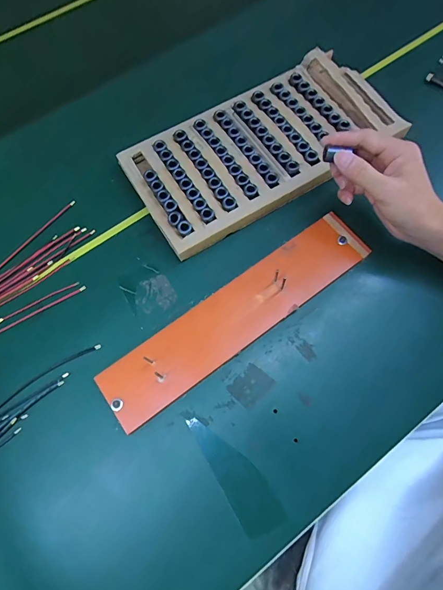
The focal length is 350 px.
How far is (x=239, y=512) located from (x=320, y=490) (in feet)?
0.27

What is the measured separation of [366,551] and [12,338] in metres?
0.42

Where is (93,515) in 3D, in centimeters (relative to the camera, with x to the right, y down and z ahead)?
(-12.9, 22.3, 36.0)

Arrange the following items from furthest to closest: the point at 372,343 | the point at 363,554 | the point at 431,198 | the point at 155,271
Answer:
the point at 155,271, the point at 372,343, the point at 431,198, the point at 363,554

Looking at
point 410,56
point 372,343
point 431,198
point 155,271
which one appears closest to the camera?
point 431,198

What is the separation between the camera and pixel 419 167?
355mm

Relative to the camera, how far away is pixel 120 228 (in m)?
0.45

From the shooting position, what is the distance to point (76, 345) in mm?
403

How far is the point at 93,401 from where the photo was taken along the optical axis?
385 millimetres

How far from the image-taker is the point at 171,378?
38.0 cm

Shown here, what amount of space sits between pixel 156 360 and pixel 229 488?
148 mm

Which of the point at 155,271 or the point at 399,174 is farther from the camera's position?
the point at 155,271

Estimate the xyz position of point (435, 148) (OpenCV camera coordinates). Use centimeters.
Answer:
(30.2, -20.7, 49.2)

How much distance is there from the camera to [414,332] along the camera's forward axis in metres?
0.39

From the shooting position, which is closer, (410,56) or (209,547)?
(209,547)

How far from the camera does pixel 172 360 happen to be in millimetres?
385

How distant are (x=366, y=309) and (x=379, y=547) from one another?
231 millimetres

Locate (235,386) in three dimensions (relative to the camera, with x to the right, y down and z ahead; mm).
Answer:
(16, 99, 385)

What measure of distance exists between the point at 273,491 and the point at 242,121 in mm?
448

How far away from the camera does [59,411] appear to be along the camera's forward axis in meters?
0.38

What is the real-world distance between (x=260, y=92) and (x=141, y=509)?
1.750 ft

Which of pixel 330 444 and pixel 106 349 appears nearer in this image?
pixel 330 444

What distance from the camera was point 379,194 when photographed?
36.2 cm
